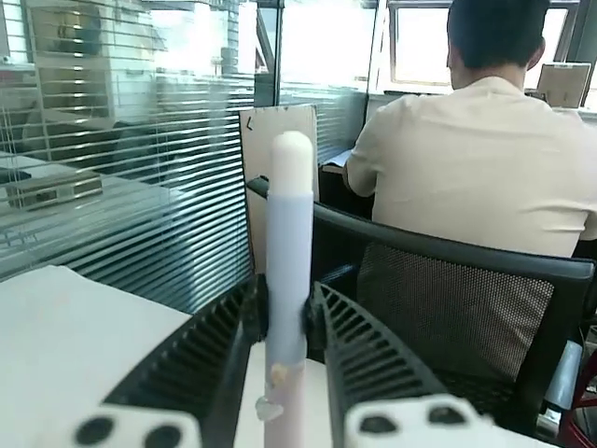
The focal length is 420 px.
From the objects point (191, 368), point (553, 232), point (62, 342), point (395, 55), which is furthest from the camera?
point (395, 55)

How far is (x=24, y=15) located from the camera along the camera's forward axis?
67.5 centimetres

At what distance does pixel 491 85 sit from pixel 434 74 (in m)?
1.365

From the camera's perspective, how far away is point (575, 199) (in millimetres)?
716

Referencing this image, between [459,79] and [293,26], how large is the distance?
69.6 centimetres

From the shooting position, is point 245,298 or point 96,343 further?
point 96,343

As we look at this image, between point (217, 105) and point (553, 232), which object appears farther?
point (217, 105)

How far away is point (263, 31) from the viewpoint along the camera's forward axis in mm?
1216

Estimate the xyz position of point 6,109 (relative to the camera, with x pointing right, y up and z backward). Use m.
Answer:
(-0.487, 0.185, -0.677)

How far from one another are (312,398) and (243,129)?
30.53 inches

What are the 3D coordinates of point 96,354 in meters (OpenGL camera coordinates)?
(-0.266, -0.163, -0.529)

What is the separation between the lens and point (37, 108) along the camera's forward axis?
721mm

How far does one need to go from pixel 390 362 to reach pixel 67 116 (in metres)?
0.850

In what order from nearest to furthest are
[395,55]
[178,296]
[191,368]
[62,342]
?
[191,368] < [62,342] < [178,296] < [395,55]

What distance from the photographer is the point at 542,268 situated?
506 millimetres

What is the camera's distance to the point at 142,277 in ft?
3.245

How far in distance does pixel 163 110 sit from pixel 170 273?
15.65 inches

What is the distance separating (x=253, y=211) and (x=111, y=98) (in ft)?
1.517

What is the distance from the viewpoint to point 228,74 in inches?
44.15

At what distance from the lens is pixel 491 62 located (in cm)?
77.1

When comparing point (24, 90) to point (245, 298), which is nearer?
point (245, 298)

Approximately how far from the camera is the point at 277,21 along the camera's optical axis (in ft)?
4.152

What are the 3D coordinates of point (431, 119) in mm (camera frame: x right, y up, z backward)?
(222, 191, -763)
